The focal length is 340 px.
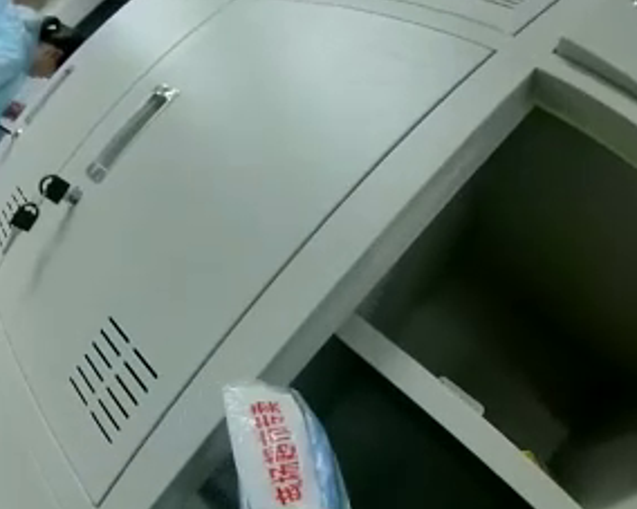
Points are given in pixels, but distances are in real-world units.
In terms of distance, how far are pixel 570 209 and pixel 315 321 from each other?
0.27 m

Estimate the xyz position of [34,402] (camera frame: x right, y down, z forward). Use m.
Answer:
(-0.228, 0.099, 0.202)

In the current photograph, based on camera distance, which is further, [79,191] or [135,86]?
[135,86]

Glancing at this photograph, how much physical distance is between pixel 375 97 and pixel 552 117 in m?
0.13

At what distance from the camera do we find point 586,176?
24.4cm

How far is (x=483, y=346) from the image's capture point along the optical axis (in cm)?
51.5

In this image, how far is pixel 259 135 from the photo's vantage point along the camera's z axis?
246 millimetres

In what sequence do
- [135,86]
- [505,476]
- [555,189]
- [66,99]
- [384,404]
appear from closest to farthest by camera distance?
[505,476]
[555,189]
[135,86]
[66,99]
[384,404]

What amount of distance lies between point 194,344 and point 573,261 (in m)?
0.38

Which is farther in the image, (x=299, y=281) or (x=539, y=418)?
(x=539, y=418)

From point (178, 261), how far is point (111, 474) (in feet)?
0.48

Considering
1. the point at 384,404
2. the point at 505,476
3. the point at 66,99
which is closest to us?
the point at 505,476

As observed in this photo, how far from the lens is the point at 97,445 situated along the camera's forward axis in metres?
0.17

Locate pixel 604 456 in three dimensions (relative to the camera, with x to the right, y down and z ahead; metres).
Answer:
(0.349, 0.205, 0.285)

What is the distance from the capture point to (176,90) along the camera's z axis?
30.9 cm

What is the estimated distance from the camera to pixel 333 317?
0.19 m

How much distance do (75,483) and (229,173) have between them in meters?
0.24

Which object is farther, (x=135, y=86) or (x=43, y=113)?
(x=43, y=113)

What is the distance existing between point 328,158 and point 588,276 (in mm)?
311

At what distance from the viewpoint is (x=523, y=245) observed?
39.0 centimetres

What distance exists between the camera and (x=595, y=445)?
1.065ft

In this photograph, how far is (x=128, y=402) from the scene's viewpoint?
178 millimetres

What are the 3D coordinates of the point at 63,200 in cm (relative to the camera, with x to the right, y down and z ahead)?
(-23.9, -6.8, 29.4)
